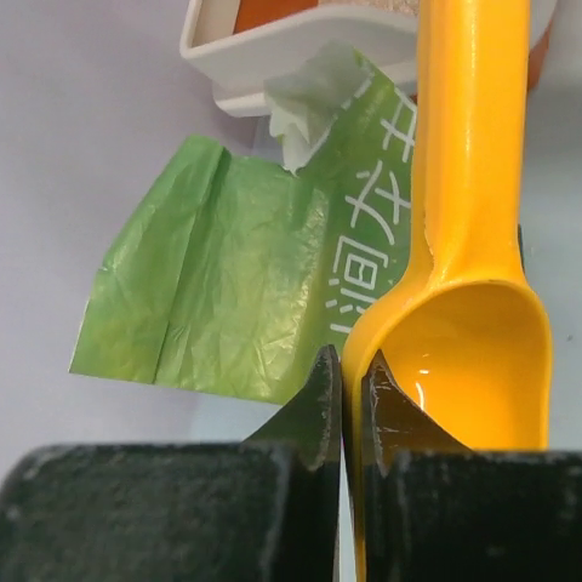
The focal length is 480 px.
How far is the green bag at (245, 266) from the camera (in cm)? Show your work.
Physical size ≈ 20.0 cm
Edge pixels: (151, 382), (393, 86)
Size in pixels = √((393 − 151)² + (382 − 86)²) = 382 px
Depth = focal length × physical size / size in pixels = 480 × 20.0 / 382 = 25.1 cm
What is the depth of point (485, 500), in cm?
3.2
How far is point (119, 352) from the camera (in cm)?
21.7
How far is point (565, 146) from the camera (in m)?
0.399
